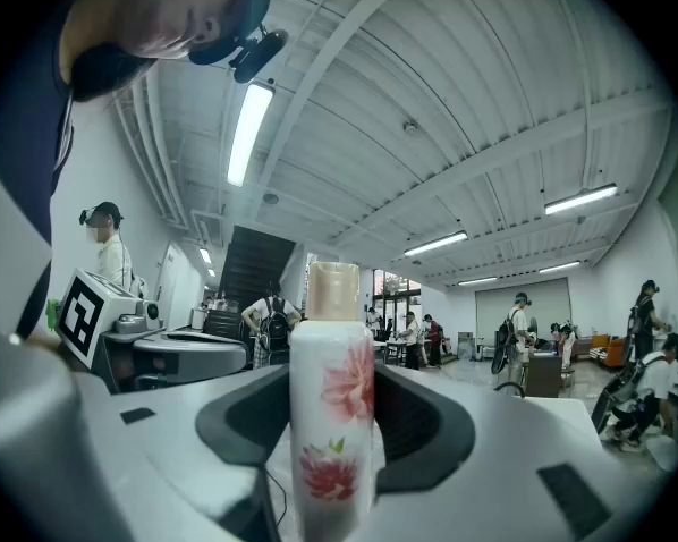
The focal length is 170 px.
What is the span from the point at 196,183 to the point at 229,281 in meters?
2.35

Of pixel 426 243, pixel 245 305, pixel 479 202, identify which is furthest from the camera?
pixel 245 305

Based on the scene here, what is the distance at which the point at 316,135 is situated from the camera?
1549 mm

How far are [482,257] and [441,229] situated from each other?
2004mm

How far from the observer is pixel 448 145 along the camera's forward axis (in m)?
1.44

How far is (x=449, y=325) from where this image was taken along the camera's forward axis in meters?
5.54

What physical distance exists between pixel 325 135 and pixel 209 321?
3084 mm

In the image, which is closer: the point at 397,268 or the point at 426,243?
the point at 426,243

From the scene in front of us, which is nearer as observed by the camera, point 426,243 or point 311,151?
point 311,151

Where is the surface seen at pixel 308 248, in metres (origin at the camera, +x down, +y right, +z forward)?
(-0.473, -0.637, 3.578)

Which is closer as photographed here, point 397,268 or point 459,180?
point 459,180

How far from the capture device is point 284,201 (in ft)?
8.47

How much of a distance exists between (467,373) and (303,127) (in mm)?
5751

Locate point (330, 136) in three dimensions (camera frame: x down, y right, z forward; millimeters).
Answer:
(-1426, -81, 1556)

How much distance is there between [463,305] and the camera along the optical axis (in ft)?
17.64

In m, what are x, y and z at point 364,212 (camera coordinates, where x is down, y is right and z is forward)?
(-0.972, 0.425, 2.757)

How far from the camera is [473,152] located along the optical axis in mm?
1412

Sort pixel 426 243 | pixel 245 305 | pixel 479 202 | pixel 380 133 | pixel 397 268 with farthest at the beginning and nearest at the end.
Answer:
pixel 397 268 > pixel 245 305 > pixel 426 243 > pixel 479 202 > pixel 380 133

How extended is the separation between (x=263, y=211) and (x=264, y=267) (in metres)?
1.48

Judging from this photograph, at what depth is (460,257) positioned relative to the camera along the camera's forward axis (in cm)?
386.2

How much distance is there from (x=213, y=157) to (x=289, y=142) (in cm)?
108.0

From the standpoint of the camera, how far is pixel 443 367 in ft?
13.12

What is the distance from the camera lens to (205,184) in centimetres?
211.5
